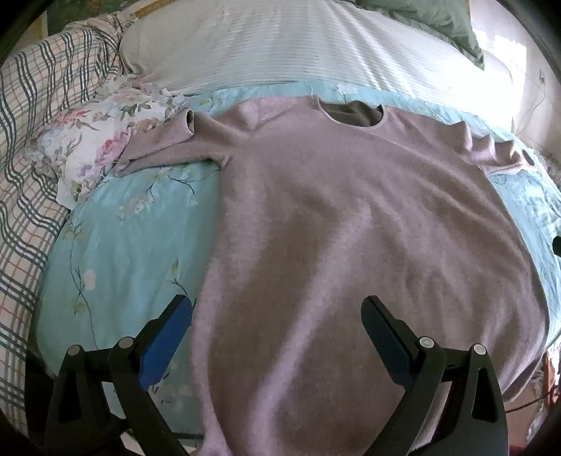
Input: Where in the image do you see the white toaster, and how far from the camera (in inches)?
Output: I can't find the white toaster in this picture.
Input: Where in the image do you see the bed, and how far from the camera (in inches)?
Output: (116, 246), 9.9 inches
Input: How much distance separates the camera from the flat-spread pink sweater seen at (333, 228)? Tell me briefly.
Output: 8.9 inches.
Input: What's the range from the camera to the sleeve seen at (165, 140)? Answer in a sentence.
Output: I'd estimate 14.4 inches.
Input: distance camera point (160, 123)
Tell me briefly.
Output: Approximately 17.9 inches.
